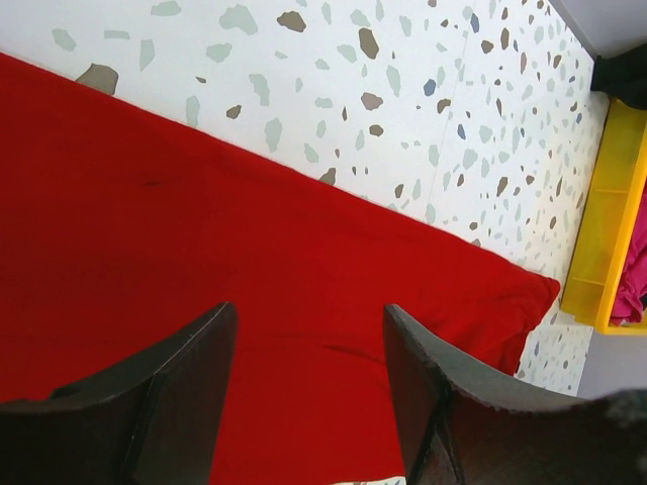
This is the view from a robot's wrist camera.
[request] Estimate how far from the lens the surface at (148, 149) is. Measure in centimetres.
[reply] 19.5 cm
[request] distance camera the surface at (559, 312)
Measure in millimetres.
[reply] 557 mm
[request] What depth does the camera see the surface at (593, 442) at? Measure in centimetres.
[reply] 3.8 cm
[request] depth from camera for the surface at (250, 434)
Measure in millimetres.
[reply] 257 mm
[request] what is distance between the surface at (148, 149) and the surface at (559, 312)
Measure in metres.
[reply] 0.571 m
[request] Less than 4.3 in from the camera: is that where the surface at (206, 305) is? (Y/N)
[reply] N
